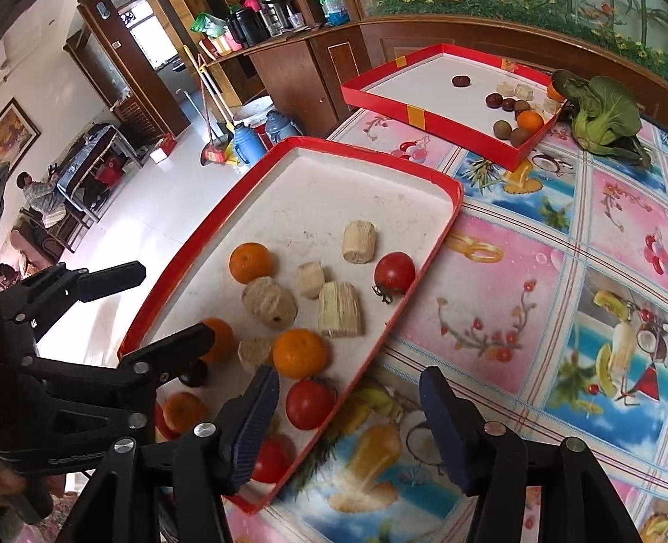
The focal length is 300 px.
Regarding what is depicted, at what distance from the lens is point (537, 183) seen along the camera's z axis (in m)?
0.233

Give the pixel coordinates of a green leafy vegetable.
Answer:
(601, 110)

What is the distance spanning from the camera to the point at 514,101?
0.927 feet

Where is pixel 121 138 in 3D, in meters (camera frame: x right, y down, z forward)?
(-2.455, -1.596, 2.500)

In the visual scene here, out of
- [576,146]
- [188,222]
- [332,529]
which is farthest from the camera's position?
[188,222]

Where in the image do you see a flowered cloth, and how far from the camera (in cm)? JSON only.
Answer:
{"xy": [579, 273], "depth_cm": 17.7}

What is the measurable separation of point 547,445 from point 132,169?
13.695 feet

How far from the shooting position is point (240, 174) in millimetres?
1841

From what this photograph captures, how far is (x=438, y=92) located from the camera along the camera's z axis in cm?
34.7

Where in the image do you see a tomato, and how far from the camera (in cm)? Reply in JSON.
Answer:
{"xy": [310, 404], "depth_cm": 16.6}

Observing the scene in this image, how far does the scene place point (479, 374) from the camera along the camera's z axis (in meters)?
0.170

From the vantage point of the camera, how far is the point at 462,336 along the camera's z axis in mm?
188

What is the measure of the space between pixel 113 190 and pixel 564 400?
13.875 ft

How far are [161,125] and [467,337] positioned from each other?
12.624 feet

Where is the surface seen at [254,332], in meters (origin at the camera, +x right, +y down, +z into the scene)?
(-0.064, 0.048, 0.228)

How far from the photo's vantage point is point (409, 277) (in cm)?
19.7

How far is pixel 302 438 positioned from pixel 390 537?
9.3cm

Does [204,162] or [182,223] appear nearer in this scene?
[182,223]

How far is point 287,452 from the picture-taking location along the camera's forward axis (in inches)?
6.77

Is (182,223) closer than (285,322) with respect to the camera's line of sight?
No
